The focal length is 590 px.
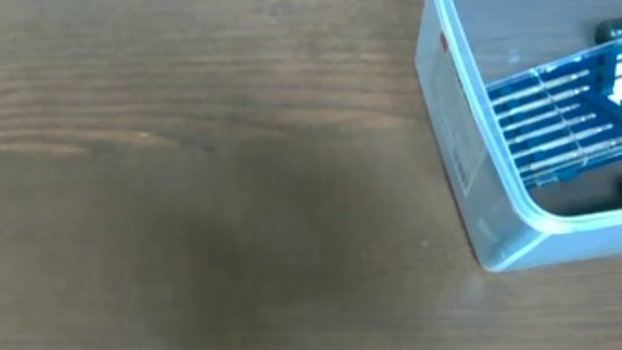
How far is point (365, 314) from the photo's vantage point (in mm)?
340

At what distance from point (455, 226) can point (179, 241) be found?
16.7 centimetres

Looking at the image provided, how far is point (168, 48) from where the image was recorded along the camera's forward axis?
0.424 m

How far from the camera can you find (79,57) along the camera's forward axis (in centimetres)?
41.8

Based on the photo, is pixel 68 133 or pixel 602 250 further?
pixel 68 133

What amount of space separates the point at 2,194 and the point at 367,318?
9.60 inches

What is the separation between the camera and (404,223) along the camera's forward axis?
36.8 centimetres

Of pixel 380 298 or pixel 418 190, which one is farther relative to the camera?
pixel 418 190

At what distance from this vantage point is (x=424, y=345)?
1.092 ft

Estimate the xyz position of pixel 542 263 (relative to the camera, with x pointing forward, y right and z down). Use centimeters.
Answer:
(34.7, 13.0, 5.1)

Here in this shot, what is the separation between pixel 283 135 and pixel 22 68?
19.6 centimetres

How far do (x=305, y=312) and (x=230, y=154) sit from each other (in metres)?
0.115

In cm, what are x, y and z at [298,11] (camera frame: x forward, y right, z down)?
(44.2, -1.1, -11.8)

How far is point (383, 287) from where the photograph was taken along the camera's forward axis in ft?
1.142

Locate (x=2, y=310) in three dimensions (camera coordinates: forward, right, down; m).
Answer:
(0.330, -0.183, 0.081)

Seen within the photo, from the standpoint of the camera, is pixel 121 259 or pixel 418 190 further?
pixel 418 190

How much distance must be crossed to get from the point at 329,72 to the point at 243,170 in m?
0.095

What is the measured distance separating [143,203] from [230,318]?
0.308 feet

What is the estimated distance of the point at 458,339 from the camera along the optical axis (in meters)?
0.335

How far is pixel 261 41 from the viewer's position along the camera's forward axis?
1.408 feet

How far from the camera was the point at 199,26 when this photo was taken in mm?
434
